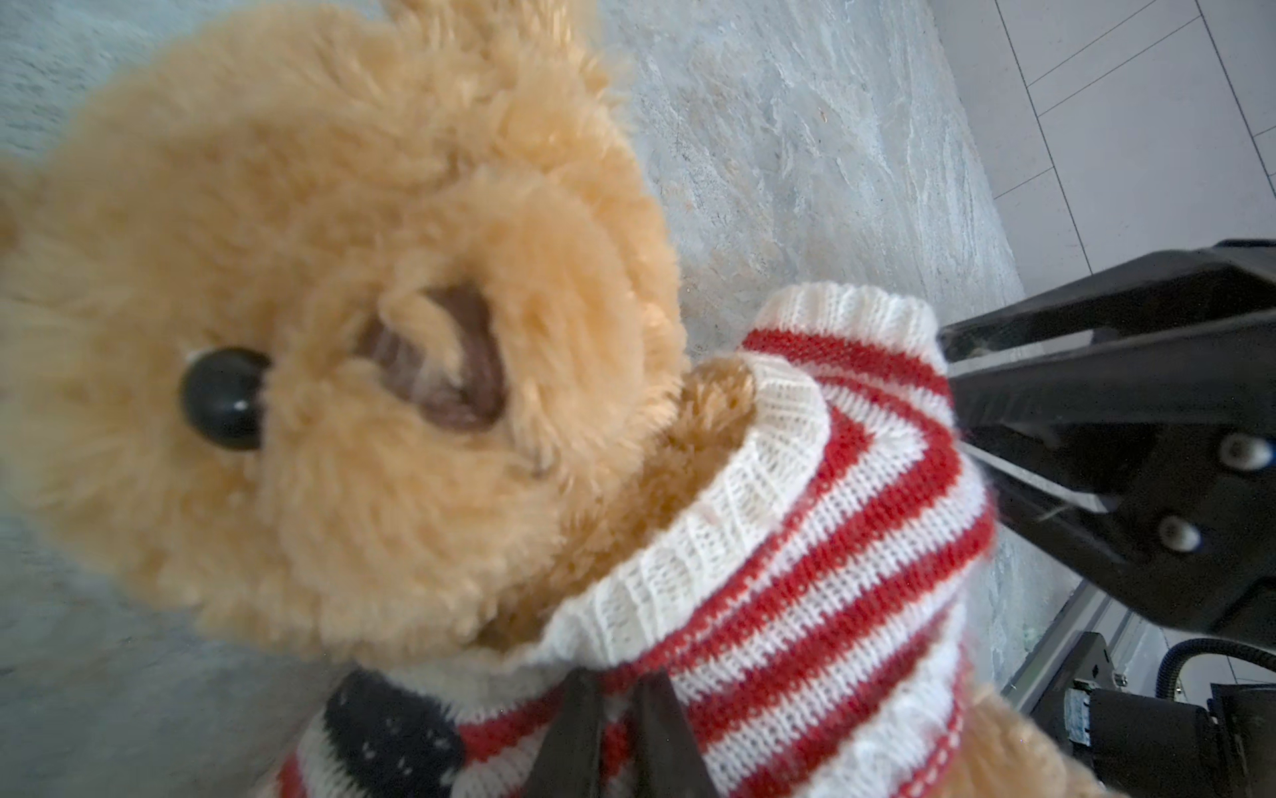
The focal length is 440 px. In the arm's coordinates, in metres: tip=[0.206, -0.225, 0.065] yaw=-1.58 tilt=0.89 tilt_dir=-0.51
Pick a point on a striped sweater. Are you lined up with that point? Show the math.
Striped sweater: pixel (791, 600)
Spot straight below the gripper: (514, 642)
Gap right in the picture ≈ 0.019 m
Gap up in the picture ≈ 0.016 m
Picture right, in the arm's axes = (cos(yaw), sin(yaw)) = (cos(-1.58), sin(-1.58)) = (-0.009, -1.000)
Picture up, in the arm's axes = (-sin(yaw), cos(yaw)) = (1.000, -0.009)
Move = gap right * picture right + gap up * picture up = 0.019 * (-0.009, -1.000) + 0.016 * (1.000, -0.009) = (0.016, -0.019) m
Target = tip + move = (0.206, -0.225) + (0.016, -0.019) = (0.222, -0.244) m
Distance to move = sqrt(0.016^2 + (-0.019)^2) = 0.025 m
Lined up (within 0.02 m)? 0.025 >= 0.02, so no
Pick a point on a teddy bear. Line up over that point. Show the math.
Teddy bear: pixel (365, 419)
Spot straight below the gripper: (514, 642)
Gap right in the picture ≈ -0.052 m
Gap up in the picture ≈ 0.042 m
Picture right, in the arm's axes = (cos(yaw), sin(yaw)) = (cos(-1.58), sin(-1.58)) = (-0.009, -1.000)
Picture up, in the arm's axes = (-sin(yaw), cos(yaw)) = (1.000, -0.009)
Move = gap right * picture right + gap up * picture up = -0.052 * (-0.009, -1.000) + 0.042 * (1.000, -0.009) = (0.042, 0.052) m
Target = tip + move = (0.206, -0.225) + (0.042, 0.052) = (0.248, -0.173) m
Distance to move = sqrt(0.042^2 + 0.052^2) = 0.067 m
Lined up before the move (within 0.02 m)? 0.067 >= 0.02, so no
